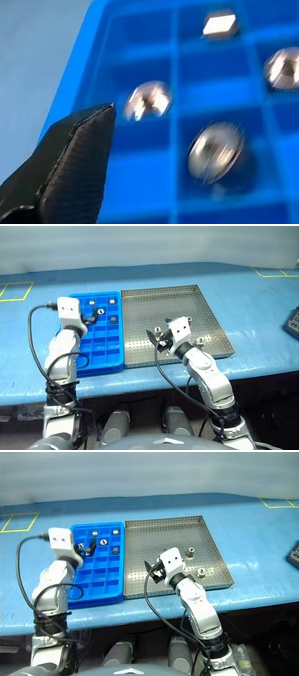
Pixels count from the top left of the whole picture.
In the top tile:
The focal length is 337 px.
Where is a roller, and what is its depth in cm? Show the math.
Location: (215, 152)
Edges: (194, 177), (234, 124)
Span in pixels = √((234 - 194)² + (177 - 124)²) = 66 px
Real span ≈ 3.8 cm
Distance from the camera = focal length × real span / span in pixels = 337 × 3.8 / 66 = 19.4 cm
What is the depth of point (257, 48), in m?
0.246
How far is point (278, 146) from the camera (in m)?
0.185
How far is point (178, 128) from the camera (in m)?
0.200
